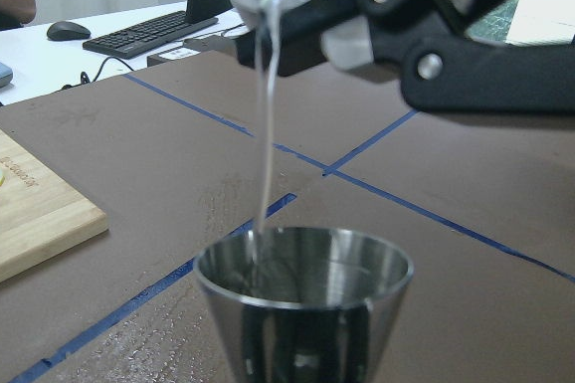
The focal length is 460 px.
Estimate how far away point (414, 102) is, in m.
0.108
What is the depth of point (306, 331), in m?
0.150
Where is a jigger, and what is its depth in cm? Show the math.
Pixel: (323, 324)
Edges: (211, 312), (396, 312)
Size in pixels = 396 - 211 = 185 px
Real size: about 6.6 cm
Distance = focal length * real size / size in pixels = 460 * 6.6 / 185 = 16.4 cm
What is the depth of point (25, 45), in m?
1.149
